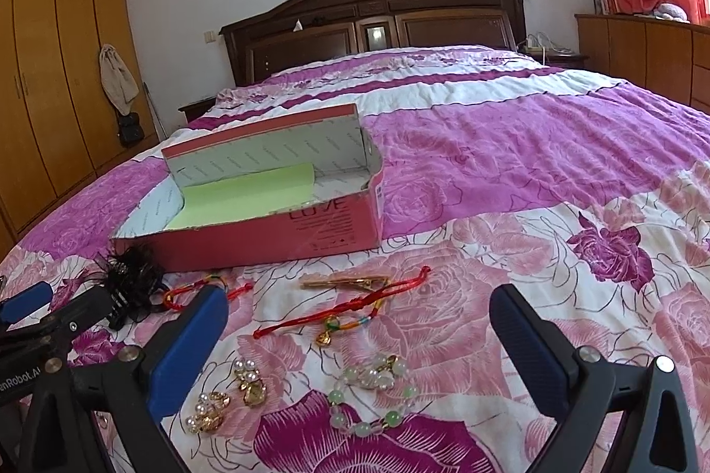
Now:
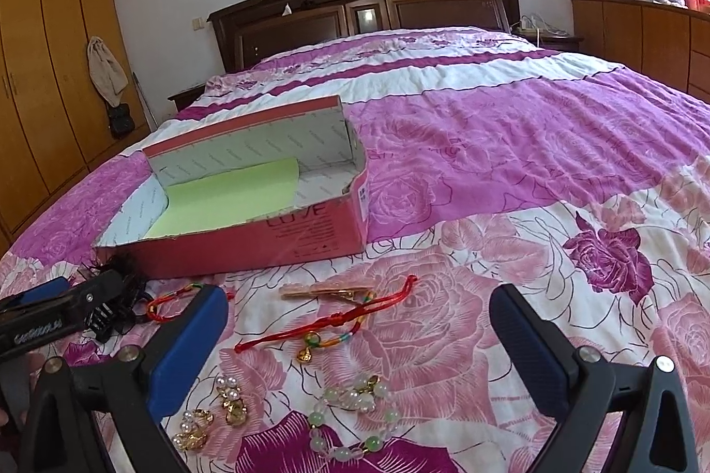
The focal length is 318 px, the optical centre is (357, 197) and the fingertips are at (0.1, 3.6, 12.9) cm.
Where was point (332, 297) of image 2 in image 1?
[349, 287]
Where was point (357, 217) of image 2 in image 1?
[374, 213]
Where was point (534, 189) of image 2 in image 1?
[540, 192]
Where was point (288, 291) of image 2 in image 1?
[307, 280]
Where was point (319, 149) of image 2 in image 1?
[335, 154]
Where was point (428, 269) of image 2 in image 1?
[441, 261]
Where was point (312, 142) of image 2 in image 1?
[328, 148]
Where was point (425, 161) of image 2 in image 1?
[436, 166]
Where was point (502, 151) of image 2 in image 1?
[509, 158]
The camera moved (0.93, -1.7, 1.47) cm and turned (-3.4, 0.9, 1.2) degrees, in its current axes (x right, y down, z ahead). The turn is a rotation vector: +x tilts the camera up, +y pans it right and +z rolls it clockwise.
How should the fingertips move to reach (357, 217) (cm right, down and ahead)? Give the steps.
In image 1: (374, 213)
Lens distortion: small
Without the rotation = (374, 213) rotated by (3.4, -0.9, -1.2) degrees = (369, 194)
Parallax in y = 194 - 217 = -23 px
Pixels from centre = 194 - 197 = -3 px
Depth = (focal length * move down - pixels from centre * move ahead) / parallax = (318 * (-1.7) - (-3) * 1.47) / (-23) = (-540.6 - (-4.41)) / (-23) = -536.19 / (-23) = 23.3 cm
Right of the camera = (x - centre x) * depth / focal length = (357 - 357) * 23.3 / 318 = 0.0 cm
Down from the camera = (y - centre y) * depth / focal length = (217 - 197) * 23.3 / 318 = 1.5 cm
From the fingertips = (right, down, depth) - fingertips = (0.0, 1.5, 23.3) - (0.1, 3.6, 12.9) = (-0.1, -2.1, 10.4) cm
Between the fingers? no
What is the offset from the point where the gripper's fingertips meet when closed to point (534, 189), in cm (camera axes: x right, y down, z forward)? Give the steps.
In image 1: (540, 192)
Lens distortion: noticeable, but triangulation still works here
Without the rotation = (540, 192) rotated by (3.4, -0.9, -1.2) degrees = (534, 169)
Parallax in y = 169 - 189 = -20 px
Pixels from centre = 169 - 197 = -28 px
Depth = (focal length * move down - pixels from centre * move ahead) / parallax = (318 * (-1.7) - (-28) * 1.47) / (-20) = (-540.6 - (-41.16)) / (-20) = -499.44 / (-20) = 25.0 cm
Right of the camera ≈ 15.7 cm
Down from the camera ≈ -0.6 cm
From the fingertips = (right, down, depth) - fingertips = (15.7, -0.6, 25.0) - (0.1, 3.6, 12.9) = (15.6, -4.2, 12.1) cm
Between the fingers? no
